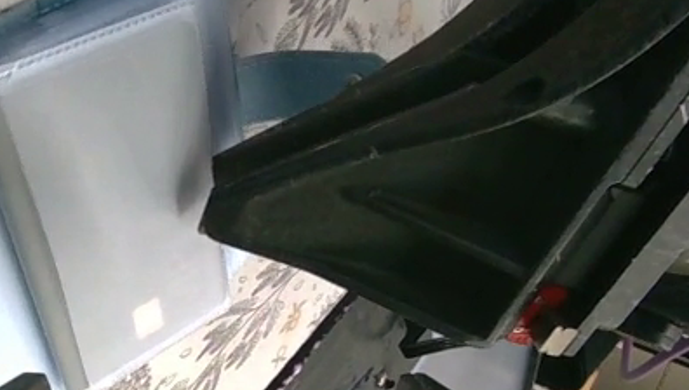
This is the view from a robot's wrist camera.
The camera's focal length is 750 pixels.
What distance is point (11, 23) from the camera at?
a) 15.0 centimeters b) 9.3 centimeters
a) 15.0 centimeters
For my depth test, please say which of point (180, 241) and point (14, 335) is the farther object.
a) point (14, 335) b) point (180, 241)
b) point (180, 241)
What's the depth of point (347, 162) in this frame?
a) 33.0 centimeters b) 118.4 centimeters c) 62.5 centimeters d) 17.4 centimeters
d) 17.4 centimeters
How long would a straight line from point (11, 23) to point (569, 185) be?
a) 12.5 centimeters b) 25.7 centimeters c) 2.9 centimeters d) 6.1 centimeters
a) 12.5 centimeters
Let me check the distance from point (180, 241) to point (23, 333).
a) 8.6 centimeters b) 2.6 centimeters c) 4.7 centimeters
c) 4.7 centimeters
Let me know the depth of point (23, 333).
a) 16.9 centimeters b) 8.4 centimeters
a) 16.9 centimeters
does point (590, 270) sit further than 30 centimeters away from the lens
a) No b) Yes
a) No
